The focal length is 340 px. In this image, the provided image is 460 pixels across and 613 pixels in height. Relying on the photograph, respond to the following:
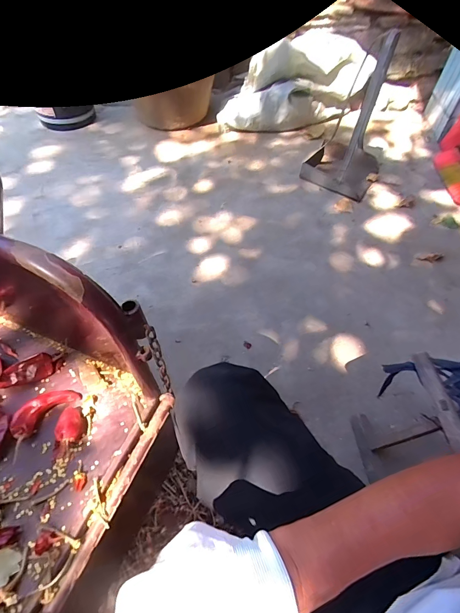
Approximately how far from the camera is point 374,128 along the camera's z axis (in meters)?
1.583

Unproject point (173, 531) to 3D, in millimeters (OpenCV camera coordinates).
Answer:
(-110, 436, 650)

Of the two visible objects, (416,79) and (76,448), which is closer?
(76,448)

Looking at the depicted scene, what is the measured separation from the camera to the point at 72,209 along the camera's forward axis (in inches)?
50.55

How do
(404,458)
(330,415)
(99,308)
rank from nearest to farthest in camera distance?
(99,308) → (404,458) → (330,415)

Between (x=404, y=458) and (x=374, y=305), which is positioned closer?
(x=404, y=458)

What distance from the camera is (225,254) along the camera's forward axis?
1.147 meters

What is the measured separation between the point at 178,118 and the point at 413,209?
43.60 inches

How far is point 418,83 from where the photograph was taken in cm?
172.5

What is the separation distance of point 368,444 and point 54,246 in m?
1.162

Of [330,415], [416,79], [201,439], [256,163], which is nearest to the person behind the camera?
[201,439]

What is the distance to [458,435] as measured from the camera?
0.517 metres

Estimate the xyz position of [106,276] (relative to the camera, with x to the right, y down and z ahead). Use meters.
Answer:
(-0.414, -0.102, 1.126)

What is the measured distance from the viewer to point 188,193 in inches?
52.86

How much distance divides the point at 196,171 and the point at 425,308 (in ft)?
3.362

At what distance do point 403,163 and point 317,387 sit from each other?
3.897 feet

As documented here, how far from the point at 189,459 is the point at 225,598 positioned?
7.26 inches

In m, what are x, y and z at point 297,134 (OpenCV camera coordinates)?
(0.328, -0.832, 1.621)

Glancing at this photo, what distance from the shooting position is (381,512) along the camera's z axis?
29.3 centimetres

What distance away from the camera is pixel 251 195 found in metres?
1.352

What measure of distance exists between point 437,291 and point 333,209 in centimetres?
48.0

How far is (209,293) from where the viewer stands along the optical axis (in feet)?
3.379
